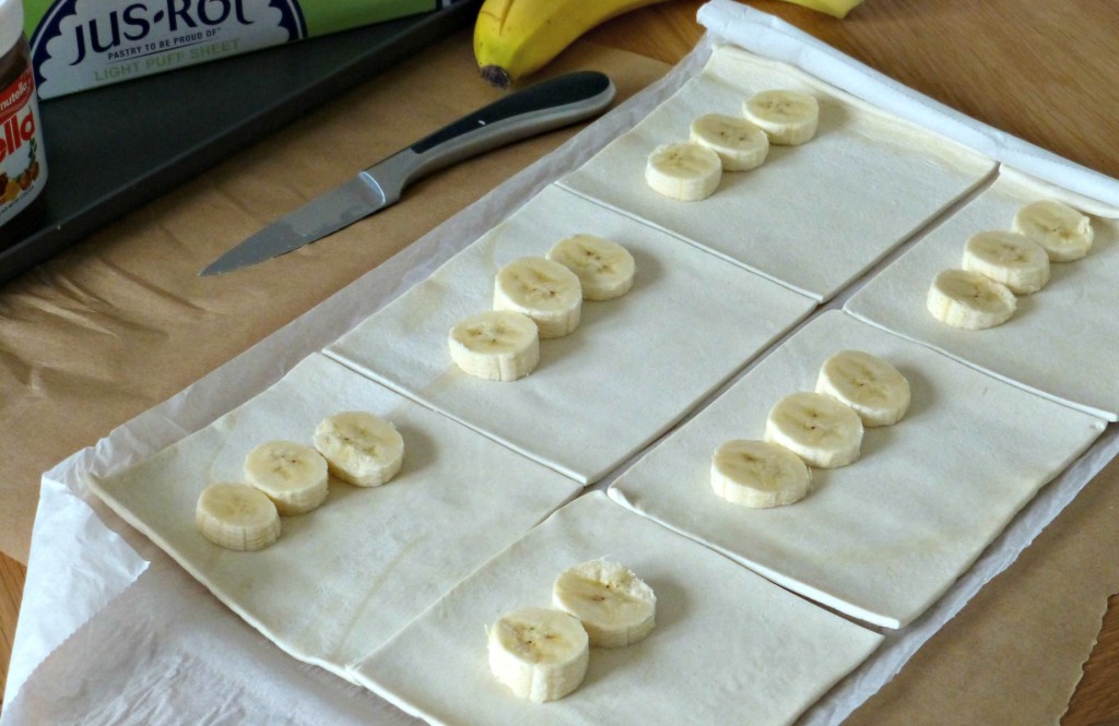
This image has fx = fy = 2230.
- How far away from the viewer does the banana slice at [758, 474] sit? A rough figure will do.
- 0.72 m.
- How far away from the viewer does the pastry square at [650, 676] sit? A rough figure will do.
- 0.66 m.
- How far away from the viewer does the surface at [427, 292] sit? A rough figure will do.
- 0.80 m.
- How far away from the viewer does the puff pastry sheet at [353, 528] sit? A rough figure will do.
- 0.70 m.
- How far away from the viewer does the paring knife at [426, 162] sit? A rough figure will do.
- 0.87 m.
